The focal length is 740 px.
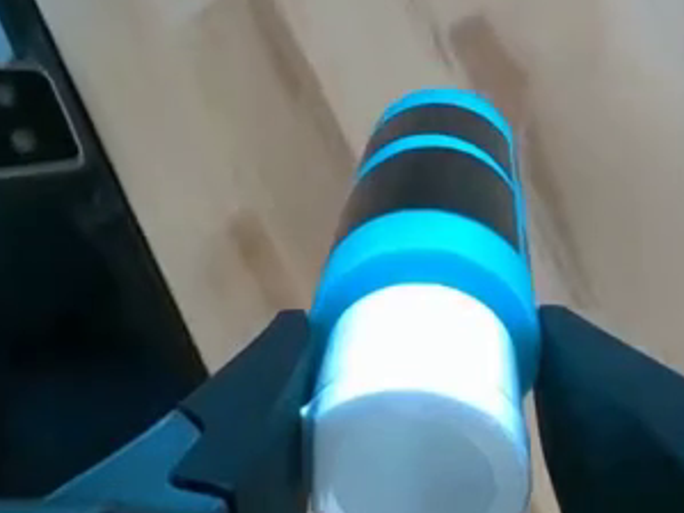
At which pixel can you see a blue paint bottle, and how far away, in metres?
(422, 291), 0.094 metres

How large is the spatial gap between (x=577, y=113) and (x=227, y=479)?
16.2cm

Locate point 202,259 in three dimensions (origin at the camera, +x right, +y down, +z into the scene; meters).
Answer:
(-0.050, 0.001, 0.269)

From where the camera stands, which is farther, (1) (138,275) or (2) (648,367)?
(1) (138,275)

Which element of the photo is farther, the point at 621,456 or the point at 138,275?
the point at 138,275

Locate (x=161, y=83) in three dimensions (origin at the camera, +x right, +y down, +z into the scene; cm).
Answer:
(-6.5, -6.2, 26.4)

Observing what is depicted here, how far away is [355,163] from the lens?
23.1 centimetres

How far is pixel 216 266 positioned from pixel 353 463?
0.188 meters

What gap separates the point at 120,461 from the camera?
0.066 metres

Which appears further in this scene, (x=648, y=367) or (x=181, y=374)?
(x=181, y=374)

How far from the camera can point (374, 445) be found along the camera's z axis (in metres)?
0.084

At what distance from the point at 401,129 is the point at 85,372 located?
57.7 cm

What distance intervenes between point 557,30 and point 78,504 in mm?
186

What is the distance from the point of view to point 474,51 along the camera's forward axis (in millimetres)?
206

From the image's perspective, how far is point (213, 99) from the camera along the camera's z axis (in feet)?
0.833

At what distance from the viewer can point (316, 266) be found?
9.63 inches

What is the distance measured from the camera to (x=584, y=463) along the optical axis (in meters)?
0.085

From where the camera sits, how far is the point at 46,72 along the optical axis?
0.900 ft
